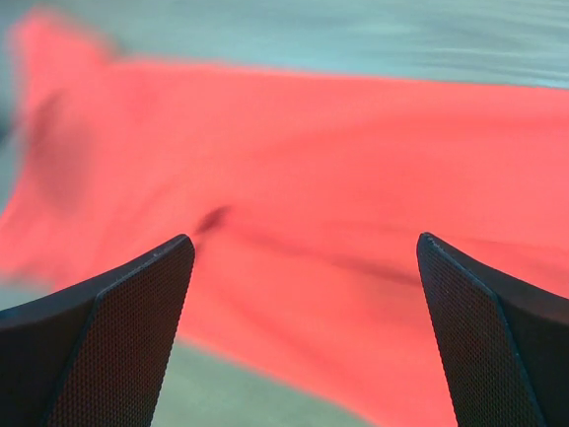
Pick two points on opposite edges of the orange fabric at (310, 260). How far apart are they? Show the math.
Physical size ≈ 21.8 cm
Edges: (293, 383), (337, 77)
Apparent size = sqrt((337 - 293)^2 + (383 - 77)^2) = 309 px
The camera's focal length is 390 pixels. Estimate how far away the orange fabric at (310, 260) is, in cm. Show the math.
Depth = focal length * physical size / apparent size = 390 * 21.8 / 309 = 27.5 cm
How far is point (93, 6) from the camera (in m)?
0.34
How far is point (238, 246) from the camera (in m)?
0.29
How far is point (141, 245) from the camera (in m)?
0.32
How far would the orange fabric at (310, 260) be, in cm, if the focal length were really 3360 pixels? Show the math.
Depth = focal length * physical size / apparent size = 3360 * 21.8 / 309 = 237.0 cm
